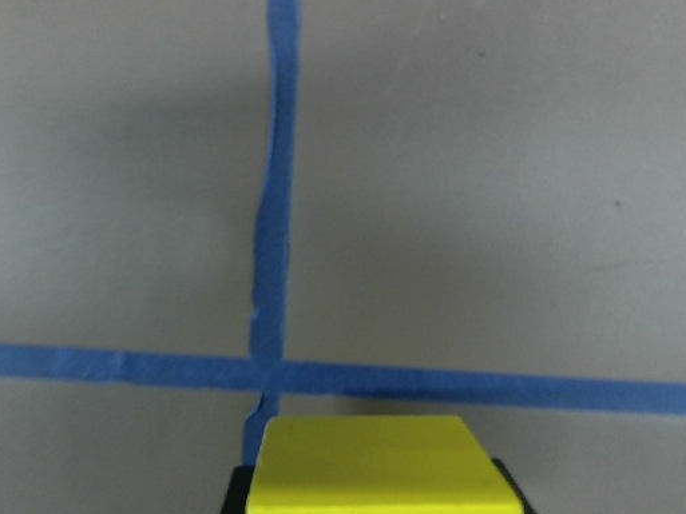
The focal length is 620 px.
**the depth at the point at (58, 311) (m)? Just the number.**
0.178

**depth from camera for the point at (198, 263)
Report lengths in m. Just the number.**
0.179

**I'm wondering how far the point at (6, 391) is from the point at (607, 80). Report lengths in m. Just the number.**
0.197

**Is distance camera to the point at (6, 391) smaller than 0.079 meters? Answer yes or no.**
no

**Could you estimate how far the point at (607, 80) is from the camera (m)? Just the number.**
0.180

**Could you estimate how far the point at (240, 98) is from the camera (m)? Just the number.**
0.176

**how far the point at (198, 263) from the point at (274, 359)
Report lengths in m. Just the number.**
0.036

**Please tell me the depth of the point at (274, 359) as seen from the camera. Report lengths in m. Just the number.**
0.182

